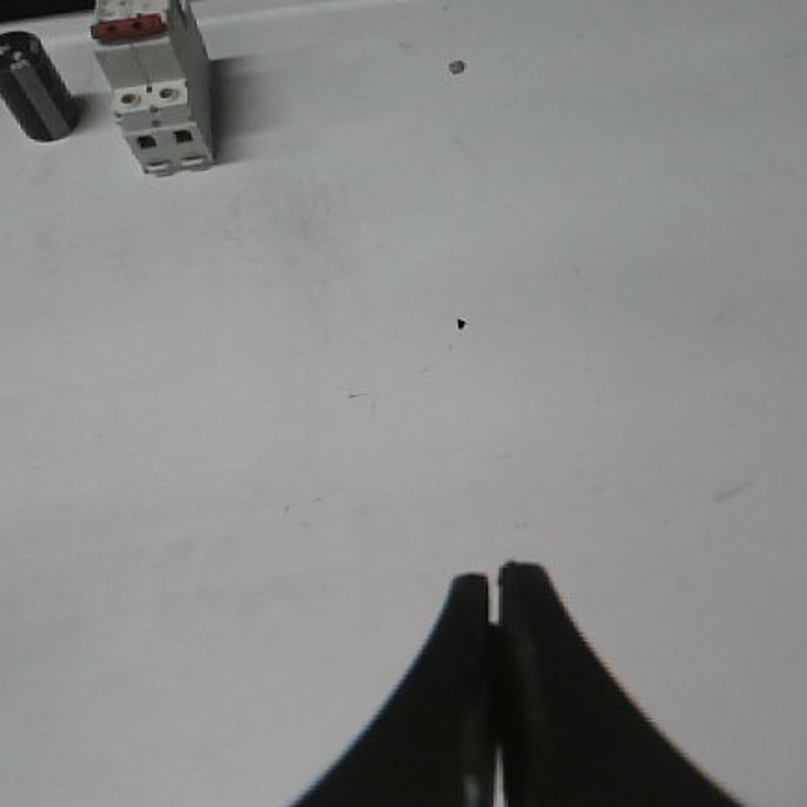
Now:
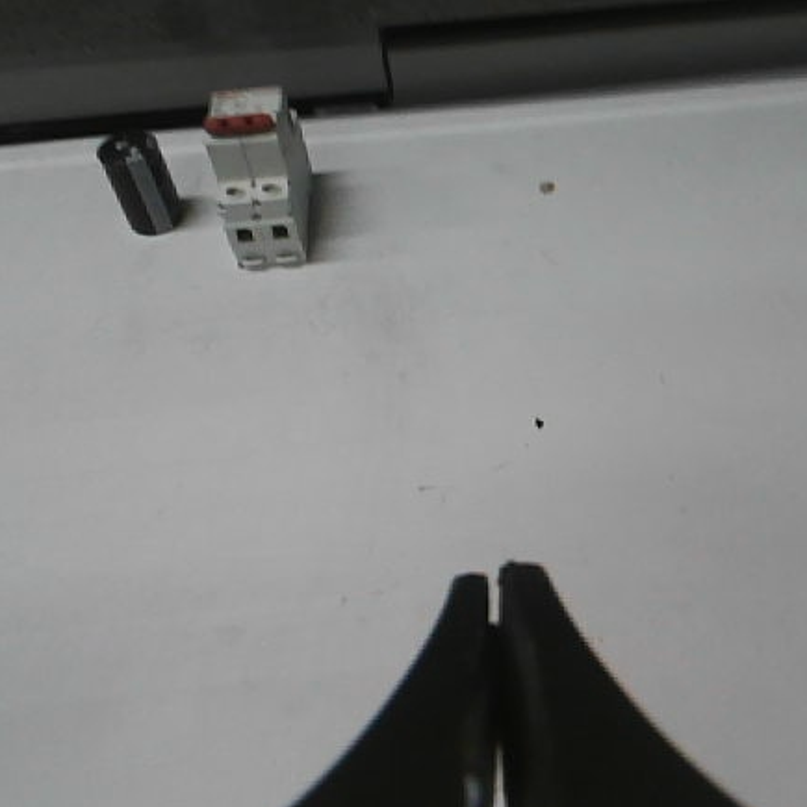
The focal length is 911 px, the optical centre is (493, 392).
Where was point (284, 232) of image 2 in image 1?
[188, 136]
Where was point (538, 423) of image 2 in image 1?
[460, 324]
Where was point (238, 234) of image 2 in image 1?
[139, 141]
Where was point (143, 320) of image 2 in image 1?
[54, 236]
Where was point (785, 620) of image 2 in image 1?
[690, 497]
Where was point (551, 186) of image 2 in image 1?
[462, 66]
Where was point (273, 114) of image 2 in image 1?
[163, 13]
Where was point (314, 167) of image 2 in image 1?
[212, 55]
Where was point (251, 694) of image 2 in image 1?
[209, 603]
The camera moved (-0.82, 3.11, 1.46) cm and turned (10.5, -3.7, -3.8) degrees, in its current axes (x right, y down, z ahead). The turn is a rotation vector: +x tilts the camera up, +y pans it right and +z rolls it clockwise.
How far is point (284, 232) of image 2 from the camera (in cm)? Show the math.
In image 1: (188, 136)
Lens distortion: small
Without the rotation = (188, 136) rotated by (-10.5, 3.7, 3.8) degrees = (273, 296)
Shift in y = 296 − 232 = 64 px
Pixels from centre = 296 − 392 = -96 px
Depth = (focal length × move down − pixels from centre × move ahead) / shift = (911 × 3.11 − (-96) × 1.46) / 64 = (2833.21 − (-140.16)) / 64 = 2973.37 / 64 = 46.5 cm
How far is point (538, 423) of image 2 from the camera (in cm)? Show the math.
In image 1: (460, 324)
Lens distortion: small
Without the rotation = (460, 324) rotated by (-10.5, 3.7, 3.8) degrees = (518, 491)
Shift in y = 491 − 423 = 68 px
Pixels from centre = 491 − 392 = 99 px
Depth = (focal length × move down − pixels from centre × move ahead) / shift = (911 × 3.11 − 99 × 1.46) / 68 = (2833.21 − 144.54) / 68 = 2688.67 / 68 = 39.5 cm
